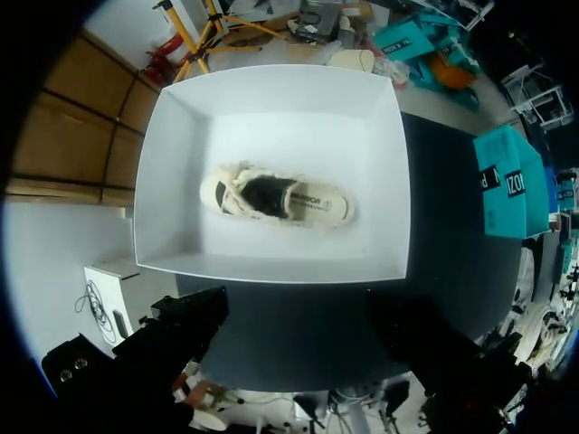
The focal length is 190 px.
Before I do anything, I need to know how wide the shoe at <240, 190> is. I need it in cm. I'd put it at 7.0 cm.
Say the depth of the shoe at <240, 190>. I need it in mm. It's 276 mm away.
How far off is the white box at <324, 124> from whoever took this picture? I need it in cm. The white box at <324, 124> sits about 34.2 cm away.
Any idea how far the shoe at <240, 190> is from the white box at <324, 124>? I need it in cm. 21.4 cm
